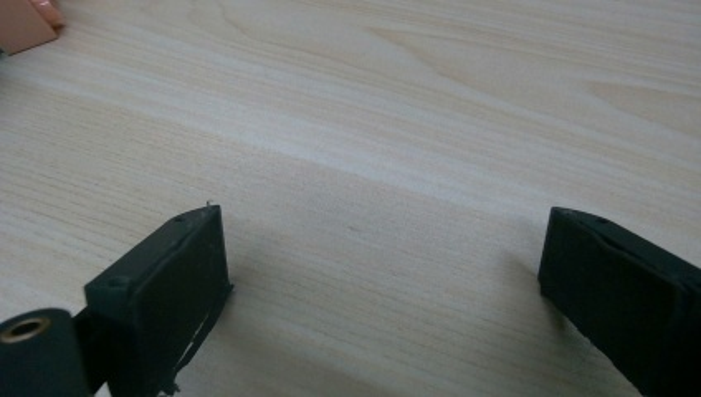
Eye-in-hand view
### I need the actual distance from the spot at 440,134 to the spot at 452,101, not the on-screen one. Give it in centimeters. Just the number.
1.6

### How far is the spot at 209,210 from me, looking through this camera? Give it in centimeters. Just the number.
8.0

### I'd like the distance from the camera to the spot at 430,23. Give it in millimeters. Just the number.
153

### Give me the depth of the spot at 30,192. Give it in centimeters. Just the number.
11.4

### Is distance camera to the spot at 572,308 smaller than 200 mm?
yes

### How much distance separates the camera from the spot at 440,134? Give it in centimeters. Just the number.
12.5

